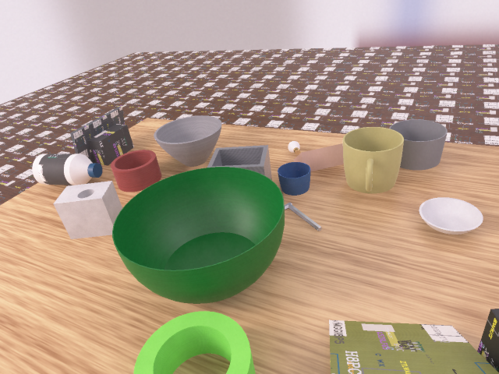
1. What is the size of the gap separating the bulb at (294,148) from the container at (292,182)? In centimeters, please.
8.6
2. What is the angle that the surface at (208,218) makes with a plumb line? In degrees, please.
37
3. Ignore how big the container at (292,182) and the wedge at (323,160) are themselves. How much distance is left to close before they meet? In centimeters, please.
2.3
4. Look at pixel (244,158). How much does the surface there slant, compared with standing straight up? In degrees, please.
0
